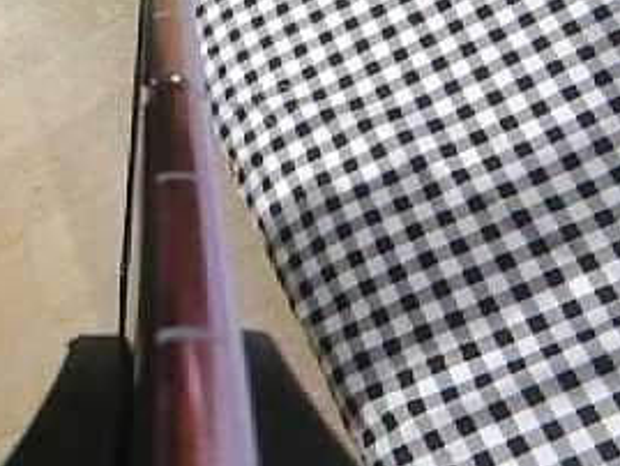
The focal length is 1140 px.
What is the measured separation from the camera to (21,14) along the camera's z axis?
162.9 cm

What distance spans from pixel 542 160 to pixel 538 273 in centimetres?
7.4

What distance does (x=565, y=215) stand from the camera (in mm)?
692

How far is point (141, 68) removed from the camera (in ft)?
0.497

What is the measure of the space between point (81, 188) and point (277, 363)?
139.4cm

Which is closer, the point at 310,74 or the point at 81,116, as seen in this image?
the point at 310,74

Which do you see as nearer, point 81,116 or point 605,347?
point 605,347

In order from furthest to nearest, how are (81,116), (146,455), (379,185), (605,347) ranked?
(81,116), (379,185), (605,347), (146,455)

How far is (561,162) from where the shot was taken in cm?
70.8

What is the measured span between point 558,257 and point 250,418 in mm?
601

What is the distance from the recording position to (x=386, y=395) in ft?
2.194

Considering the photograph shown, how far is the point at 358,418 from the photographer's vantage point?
68.0 cm

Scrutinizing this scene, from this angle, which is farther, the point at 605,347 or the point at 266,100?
the point at 266,100

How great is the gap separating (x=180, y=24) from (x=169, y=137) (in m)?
0.034

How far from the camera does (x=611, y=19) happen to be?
741 mm

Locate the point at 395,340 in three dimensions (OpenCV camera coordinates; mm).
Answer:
(49, 62, 683)

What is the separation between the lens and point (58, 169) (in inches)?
58.90

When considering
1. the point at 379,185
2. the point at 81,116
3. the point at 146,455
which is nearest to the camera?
the point at 146,455

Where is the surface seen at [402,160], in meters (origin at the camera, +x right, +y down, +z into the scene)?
(0.058, -0.047, 0.734)

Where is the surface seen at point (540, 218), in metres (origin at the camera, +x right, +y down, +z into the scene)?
(0.135, -0.010, 0.696)

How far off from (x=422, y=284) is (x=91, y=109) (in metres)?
0.921

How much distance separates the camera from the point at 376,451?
2.189 ft

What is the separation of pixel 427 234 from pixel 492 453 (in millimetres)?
136
